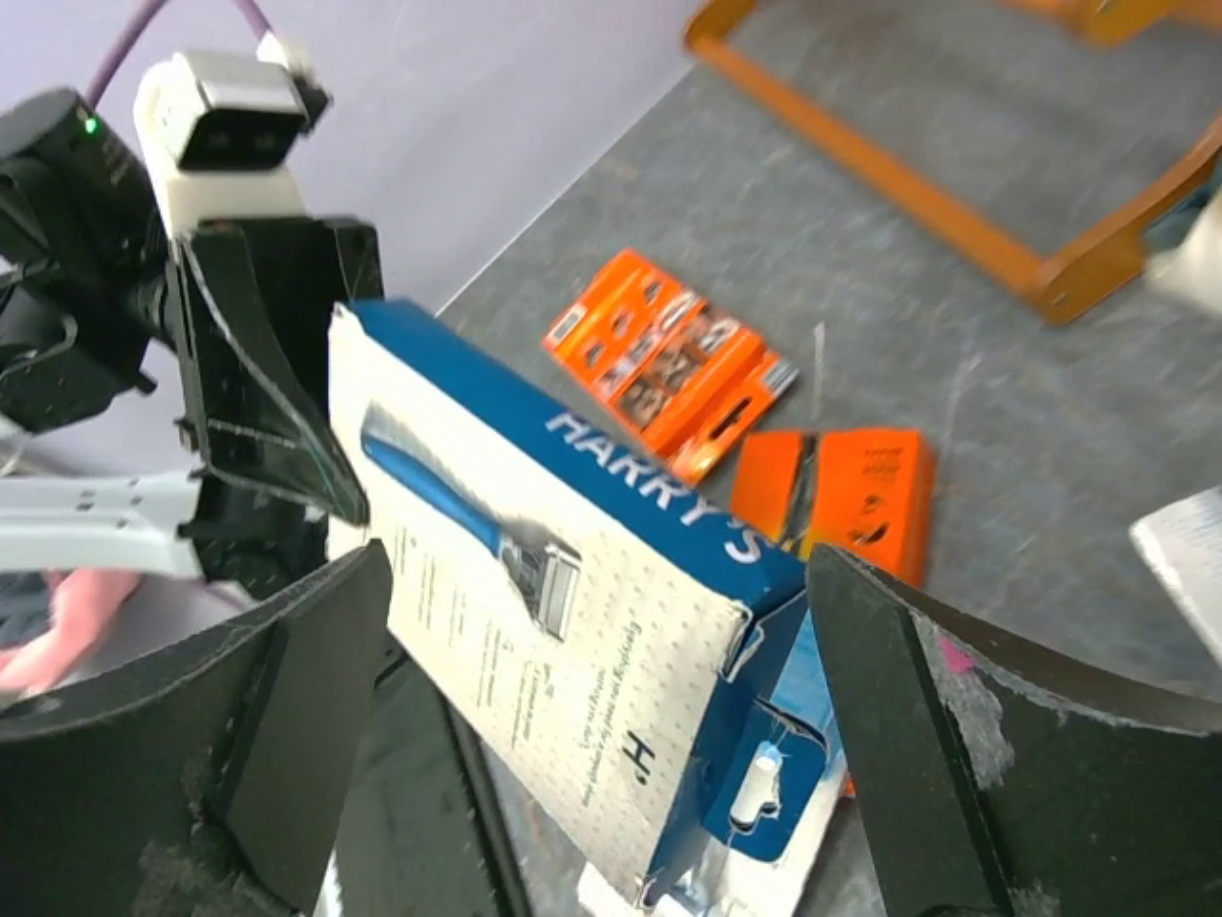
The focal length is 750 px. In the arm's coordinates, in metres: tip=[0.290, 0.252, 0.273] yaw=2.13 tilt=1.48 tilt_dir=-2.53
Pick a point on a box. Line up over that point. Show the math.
Box: pixel (625, 705)
Going straight down, the gripper lands at: (671, 617)
Error right in the image ≈ -0.026 m
Error up in the image ≈ -0.011 m
Image right, in the arm's axes = (cos(yaw), sin(yaw)) = (cos(2.13), sin(2.13)) = (-0.531, 0.848)
Image up, in the arm's axes = (-sin(yaw), cos(yaw)) = (-0.848, -0.531)
Move = error right * image right + error up * image up = -0.026 * (-0.531, 0.848) + (-0.011) * (-0.848, -0.531) = (0.023, -0.016) m
New position = tip + move = (0.290, 0.252) + (0.023, -0.016) = (0.313, 0.236) m
Length of the move = sqrt(0.023^2 + (-0.016)^2) = 0.028 m
Lined up before moving (within 0.02 m)? 0.028 >= 0.02, so no
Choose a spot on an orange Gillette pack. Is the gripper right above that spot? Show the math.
Orange Gillette pack: pixel (673, 363)
Going straight down, the gripper lands at: (671, 617)
Error right in the image ≈ -0.085 m
Error up in the image ≈ 0.266 m
Image right, in the arm's axes = (cos(yaw), sin(yaw)) = (cos(2.13), sin(2.13)) = (-0.531, 0.848)
Image up, in the arm's axes = (-sin(yaw), cos(yaw)) = (-0.848, -0.531)
Move = error right * image right + error up * image up = -0.085 * (-0.531, 0.848) + 0.266 * (-0.848, -0.531) = (-0.180, -0.213) m
New position = tip + move = (0.290, 0.252) + (-0.180, -0.213) = (0.110, 0.039) m
Length of the move = sqrt((-0.180)^2 + (-0.213)^2) = 0.279 m
Lined up (within 0.02 m)? 0.279 >= 0.02, so no
